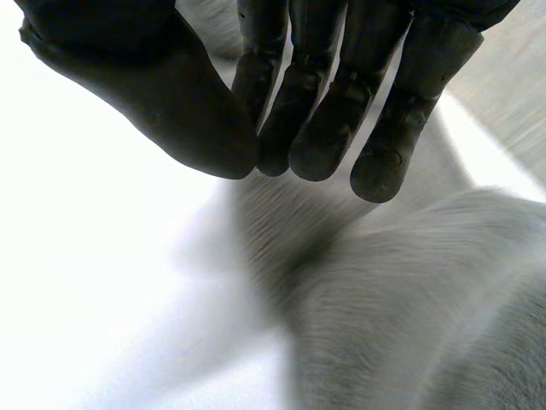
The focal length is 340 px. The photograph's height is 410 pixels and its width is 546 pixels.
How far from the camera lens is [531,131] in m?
0.549

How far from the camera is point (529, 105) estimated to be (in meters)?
0.550

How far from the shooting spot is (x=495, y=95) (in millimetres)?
589

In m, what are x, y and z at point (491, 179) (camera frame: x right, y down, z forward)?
(0.325, -0.033, 0.488)

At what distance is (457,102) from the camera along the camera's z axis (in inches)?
24.92

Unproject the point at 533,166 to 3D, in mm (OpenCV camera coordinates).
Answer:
(436, -60, 550)

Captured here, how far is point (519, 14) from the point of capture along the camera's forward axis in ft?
1.819

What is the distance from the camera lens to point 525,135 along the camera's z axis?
55.6cm

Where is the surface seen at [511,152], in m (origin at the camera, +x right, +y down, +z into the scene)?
(0.415, -0.085, 0.572)

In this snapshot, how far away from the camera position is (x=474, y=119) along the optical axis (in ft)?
2.008

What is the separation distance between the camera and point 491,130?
0.595 m

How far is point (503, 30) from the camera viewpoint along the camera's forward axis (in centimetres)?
57.4
